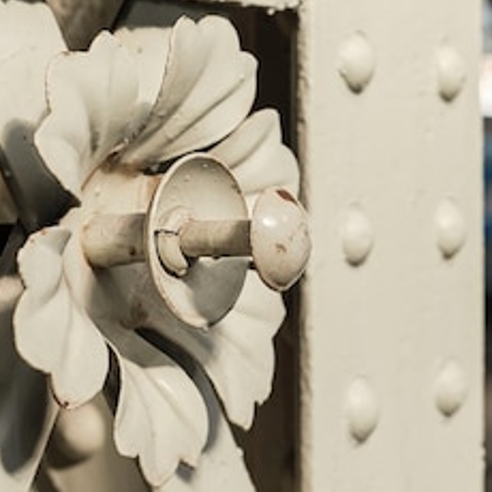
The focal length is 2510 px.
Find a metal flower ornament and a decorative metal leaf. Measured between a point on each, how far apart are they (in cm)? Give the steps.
Metal flower ornament: at (163, 236), depth ≈ 90.8 cm
Decorative metal leaf: at (56, 321), depth ≈ 87.5 cm
Difference in the image plane ≈ 4.5 cm
Depth difference = 90.8 − 87.5 = 3.3 cm
Total distance = √(difference in the image plane² + depth difference²) = √(4.5² + 3.3²) = 5.6 cm
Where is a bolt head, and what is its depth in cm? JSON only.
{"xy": [279, 238], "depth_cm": 89.6}
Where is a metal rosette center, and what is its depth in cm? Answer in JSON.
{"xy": [163, 234], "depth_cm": 90.8}
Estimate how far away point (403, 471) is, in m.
1.100
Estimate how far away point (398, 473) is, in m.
1.096
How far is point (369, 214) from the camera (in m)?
1.069
